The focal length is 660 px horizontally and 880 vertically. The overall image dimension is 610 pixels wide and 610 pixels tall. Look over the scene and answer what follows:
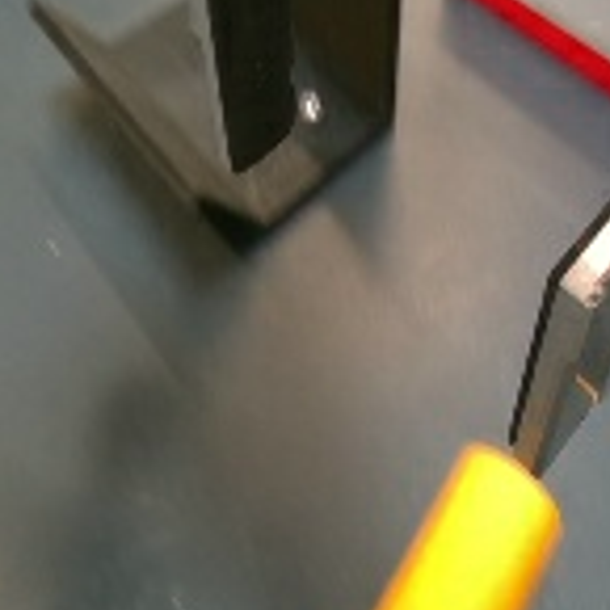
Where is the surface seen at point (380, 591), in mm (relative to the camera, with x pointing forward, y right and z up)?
(204, 24, -69)

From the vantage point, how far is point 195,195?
0.240 m

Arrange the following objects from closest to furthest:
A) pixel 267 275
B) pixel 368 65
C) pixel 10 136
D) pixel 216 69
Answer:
1. pixel 216 69
2. pixel 267 275
3. pixel 368 65
4. pixel 10 136

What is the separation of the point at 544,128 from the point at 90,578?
23.8cm

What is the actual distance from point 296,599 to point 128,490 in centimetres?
6.6

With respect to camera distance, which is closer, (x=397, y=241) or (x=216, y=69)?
(x=216, y=69)

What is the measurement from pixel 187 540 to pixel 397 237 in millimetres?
125

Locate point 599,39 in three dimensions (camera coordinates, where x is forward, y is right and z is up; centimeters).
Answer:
(7.2, 3.2, 2.2)

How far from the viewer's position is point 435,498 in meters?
0.218

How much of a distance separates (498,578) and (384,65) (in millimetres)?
171

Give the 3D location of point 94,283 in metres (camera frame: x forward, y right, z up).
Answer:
(0.271, -0.084, 0.006)

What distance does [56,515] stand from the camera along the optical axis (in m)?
0.224

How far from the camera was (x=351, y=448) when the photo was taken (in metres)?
0.229

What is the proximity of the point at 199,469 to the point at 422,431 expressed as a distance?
79mm

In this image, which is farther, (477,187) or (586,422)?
(477,187)

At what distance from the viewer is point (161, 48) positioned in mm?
328

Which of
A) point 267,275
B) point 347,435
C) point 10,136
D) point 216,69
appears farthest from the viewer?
point 10,136

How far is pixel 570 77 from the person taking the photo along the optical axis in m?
0.317

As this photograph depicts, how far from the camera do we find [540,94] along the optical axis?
31.2 cm

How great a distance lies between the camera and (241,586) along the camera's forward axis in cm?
20.8

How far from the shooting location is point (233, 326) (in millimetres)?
257

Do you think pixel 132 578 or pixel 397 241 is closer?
pixel 132 578
